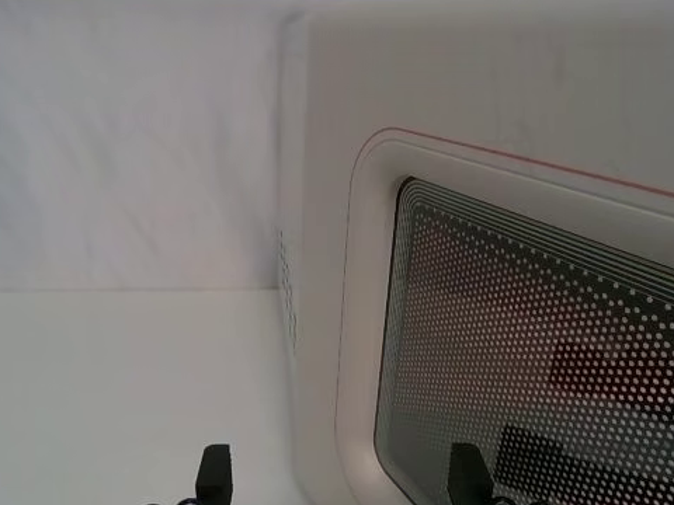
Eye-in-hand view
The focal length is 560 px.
[request] Which is further into the scene, point 600,178 or point 569,300?
[reply] Of point 600,178 and point 569,300, the camera is farther from point 569,300.
[request] Would you say point 162,277 lies more than 1.1 m from where the camera is?
[reply] No.
[request] Distance of point 320,153 from the lens? [metres]
[reply] As far as I can tell, point 320,153 is 0.231 m from the camera.
